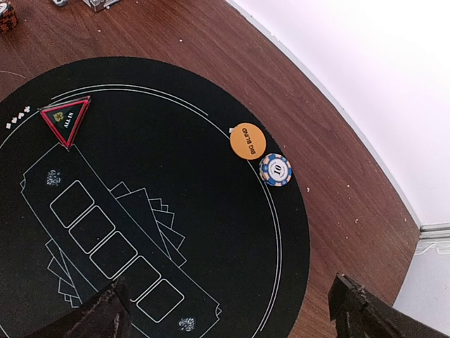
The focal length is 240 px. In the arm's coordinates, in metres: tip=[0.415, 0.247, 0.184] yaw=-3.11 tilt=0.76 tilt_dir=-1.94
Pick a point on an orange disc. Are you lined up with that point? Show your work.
Orange disc: at (247, 139)
Going straight down, the gripper lands at: (179, 257)
Error right in the picture ≈ 0.082 m
Error up in the picture ≈ 0.142 m
Picture right, in the arm's axes = (cos(yaw), sin(yaw)) = (cos(-3.11), sin(-3.11)) = (-1.000, -0.032)
Picture up, in the arm's axes = (-sin(yaw), cos(yaw)) = (0.032, -1.000)
Move = error right × picture right + error up × picture up = 0.082 × (-1.000, -0.032) + 0.142 × (0.032, -1.000) = (-0.077, -0.145) m
Target = tip + move = (0.415, 0.247) + (-0.077, -0.145) = (0.338, 0.102) m
Length of the move = √((-0.077)² + (-0.145)²) = 0.164 m
Lined up (within 0.02 m)? 0.164 ≥ 0.02, so no
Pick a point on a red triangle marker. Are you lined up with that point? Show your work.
Red triangle marker: at (63, 117)
Going straight down, the gripper lands at: (179, 257)
Error right in the picture ≈ -0.147 m
Error up in the picture ≈ 0.146 m
Picture right, in the arm's axes = (cos(yaw), sin(yaw)) = (cos(-3.11), sin(-3.11)) = (-1.000, -0.032)
Picture up, in the arm's axes = (-sin(yaw), cos(yaw)) = (0.032, -1.000)
Move = error right × picture right + error up × picture up = -0.147 × (-1.000, -0.032) + 0.146 × (0.032, -1.000) = (0.152, -0.141) m
Target = tip + move = (0.415, 0.247) + (0.152, -0.141) = (0.567, 0.106) m
Length of the move = √(0.152² + (-0.141)²) = 0.207 m
Lined up (within 0.02 m)? 0.207 ≥ 0.02, so no
